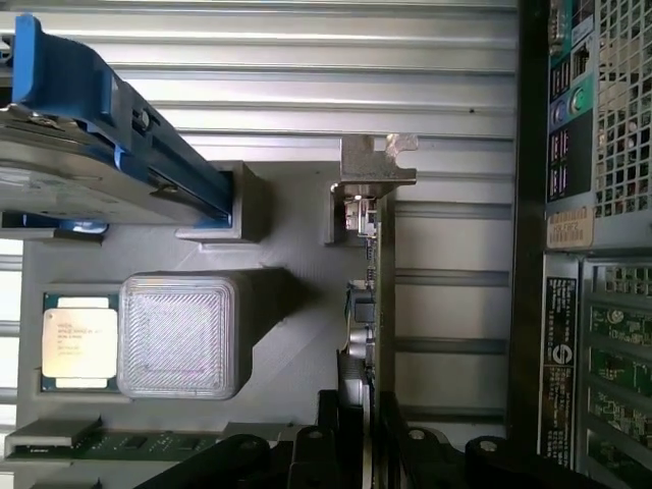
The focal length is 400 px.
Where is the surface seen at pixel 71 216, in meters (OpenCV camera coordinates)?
(-0.123, -0.016, 0.193)

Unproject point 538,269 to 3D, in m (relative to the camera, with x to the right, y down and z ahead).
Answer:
(0.112, 0.011, 0.210)

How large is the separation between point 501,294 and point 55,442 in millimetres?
245

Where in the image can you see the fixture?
(284, 337)

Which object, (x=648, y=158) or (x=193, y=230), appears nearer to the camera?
(x=648, y=158)

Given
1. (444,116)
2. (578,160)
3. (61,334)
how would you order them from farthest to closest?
(444,116) → (61,334) → (578,160)

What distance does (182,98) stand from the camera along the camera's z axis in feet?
0.766

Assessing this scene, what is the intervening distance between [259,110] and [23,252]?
156mm

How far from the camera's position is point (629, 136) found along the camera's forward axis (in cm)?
15.3

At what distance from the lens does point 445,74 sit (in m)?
0.232

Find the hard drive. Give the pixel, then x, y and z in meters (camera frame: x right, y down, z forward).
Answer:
(102, 153), at (-0.054, -0.023, 0.097)

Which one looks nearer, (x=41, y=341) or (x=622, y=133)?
(x=622, y=133)

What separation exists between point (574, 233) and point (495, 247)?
47 millimetres

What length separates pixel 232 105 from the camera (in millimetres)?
233

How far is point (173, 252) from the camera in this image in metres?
0.223

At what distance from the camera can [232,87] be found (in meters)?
0.233

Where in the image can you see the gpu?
(380, 274)

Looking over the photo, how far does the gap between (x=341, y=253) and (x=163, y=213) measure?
95 mm

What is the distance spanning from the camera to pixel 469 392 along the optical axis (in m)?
0.222

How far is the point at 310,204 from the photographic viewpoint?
224 mm
